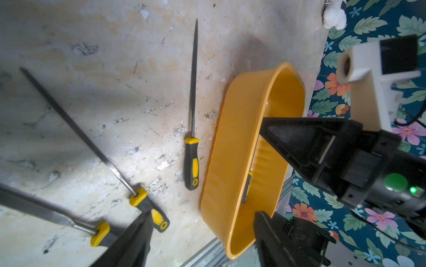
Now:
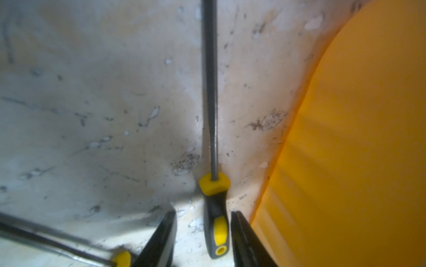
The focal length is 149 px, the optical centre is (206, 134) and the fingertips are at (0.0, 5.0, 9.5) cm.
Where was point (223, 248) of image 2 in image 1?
[196, 180]
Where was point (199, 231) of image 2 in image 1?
[180, 180]
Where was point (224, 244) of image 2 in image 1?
[196, 178]
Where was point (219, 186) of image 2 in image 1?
[193, 142]
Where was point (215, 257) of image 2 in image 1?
[192, 189]
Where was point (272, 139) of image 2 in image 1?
[213, 124]
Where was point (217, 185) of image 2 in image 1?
[192, 141]
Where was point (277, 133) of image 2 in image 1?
[215, 121]
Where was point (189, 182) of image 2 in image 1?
[179, 141]
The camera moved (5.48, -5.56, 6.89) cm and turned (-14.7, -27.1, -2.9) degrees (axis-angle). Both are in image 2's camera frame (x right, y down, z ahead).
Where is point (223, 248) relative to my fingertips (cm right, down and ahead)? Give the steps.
In image 1: (196, 180)
Lens distortion: small
With the camera's turn undone = (196, 180) rotated by (14.7, 27.1, 2.9) degrees = (268, 143)
Disparity in y = 143 - 248 = -105 px
Pixels from centre = 143 - 134 = 9 px
Depth = (focal length * move down - pixels from centre * move ahead) / disparity = (149 * (-5.56) - 9 * 6.89) / (-105) = (-828.44 - 62.01) / (-105) = -890.45 / (-105) = 8.5 cm
Right of the camera ≈ 1.0 cm
Down from the camera ≈ 6.1 cm
Offset = (right, down, depth) - fingertips = (1.0, 6.1, 8.5) - (0.0, 5.0, 9.5) = (1.0, 1.1, -1.0) cm
Between the fingers? yes
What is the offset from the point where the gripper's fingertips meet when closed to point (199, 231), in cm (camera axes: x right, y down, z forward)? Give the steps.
In image 1: (180, 180)
Lens distortion: small
With the camera's turn undone = (180, 180) rotated by (14.7, 27.1, 2.9) degrees = (251, 141)
Disparity in y = 141 - 231 = -90 px
Pixels from centre = 141 - 134 = 7 px
Depth = (focal length * move down - pixels from centre * move ahead) / disparity = (149 * (-5.56) - 7 * 6.89) / (-90) = (-828.44 - 48.23) / (-90) = -876.67 / (-90) = 9.7 cm
Right of the camera ≈ -0.4 cm
Down from the camera ≈ 5.9 cm
Offset = (right, down, depth) - fingertips = (-0.4, 5.9, 9.7) - (0.0, 5.0, 9.5) = (-0.4, 0.9, 0.2) cm
Between the fingers? yes
